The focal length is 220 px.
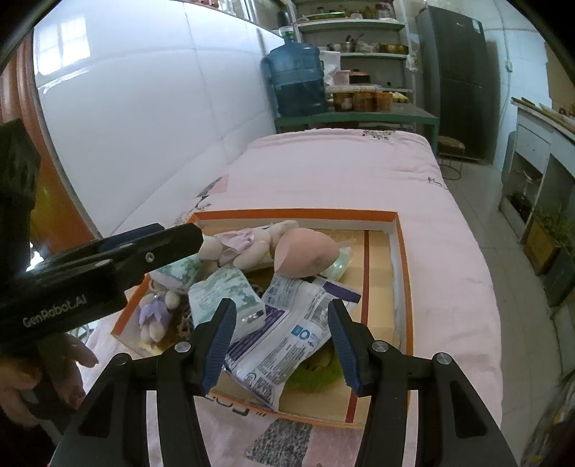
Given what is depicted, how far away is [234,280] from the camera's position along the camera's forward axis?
0.175 m

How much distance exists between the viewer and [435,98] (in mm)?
1252

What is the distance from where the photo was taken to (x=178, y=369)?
0.062 metres

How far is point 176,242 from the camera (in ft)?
0.374

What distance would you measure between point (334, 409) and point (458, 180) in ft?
5.977

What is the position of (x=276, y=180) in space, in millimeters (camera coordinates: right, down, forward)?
(-15, -131, 429)

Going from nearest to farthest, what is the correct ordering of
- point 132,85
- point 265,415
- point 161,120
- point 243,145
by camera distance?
point 265,415, point 132,85, point 161,120, point 243,145

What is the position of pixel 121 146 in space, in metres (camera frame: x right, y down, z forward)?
(-0.285, -0.174, 0.282)

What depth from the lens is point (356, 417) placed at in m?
0.126

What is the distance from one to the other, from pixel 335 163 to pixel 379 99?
2.325 feet

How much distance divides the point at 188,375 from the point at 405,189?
0.389 meters

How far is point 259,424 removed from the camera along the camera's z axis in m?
0.136

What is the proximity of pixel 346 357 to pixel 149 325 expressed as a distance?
0.663ft

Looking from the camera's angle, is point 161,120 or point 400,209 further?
point 161,120

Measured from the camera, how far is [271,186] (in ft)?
1.359

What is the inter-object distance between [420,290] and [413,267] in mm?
31

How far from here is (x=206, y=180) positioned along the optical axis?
52.9 centimetres

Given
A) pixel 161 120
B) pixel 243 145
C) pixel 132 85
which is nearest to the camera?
pixel 132 85

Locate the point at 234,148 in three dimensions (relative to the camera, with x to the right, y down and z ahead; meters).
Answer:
(-0.161, -0.312, 0.652)

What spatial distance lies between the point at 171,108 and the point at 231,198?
264 mm

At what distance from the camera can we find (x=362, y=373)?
0.216 ft

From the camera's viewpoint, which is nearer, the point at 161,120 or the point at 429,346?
the point at 429,346
